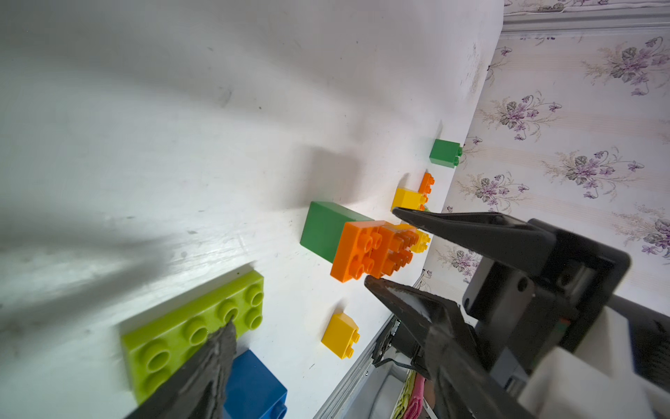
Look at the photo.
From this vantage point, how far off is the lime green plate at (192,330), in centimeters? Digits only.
11

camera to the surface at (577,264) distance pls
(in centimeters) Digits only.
12

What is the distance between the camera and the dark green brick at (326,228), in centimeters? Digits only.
16

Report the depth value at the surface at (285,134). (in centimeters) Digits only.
13

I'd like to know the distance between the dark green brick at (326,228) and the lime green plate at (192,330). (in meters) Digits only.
0.09

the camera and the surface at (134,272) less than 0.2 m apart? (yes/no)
Yes

